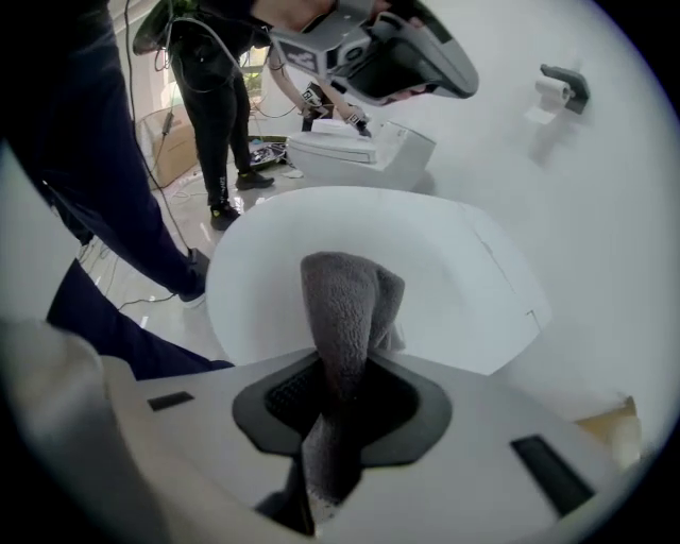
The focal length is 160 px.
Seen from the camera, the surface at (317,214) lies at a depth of 24.1 cm.
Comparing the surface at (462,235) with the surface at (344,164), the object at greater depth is the surface at (344,164).
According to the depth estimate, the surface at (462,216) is 35.1 cm from the camera.
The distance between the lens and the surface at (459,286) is 21.1 cm.
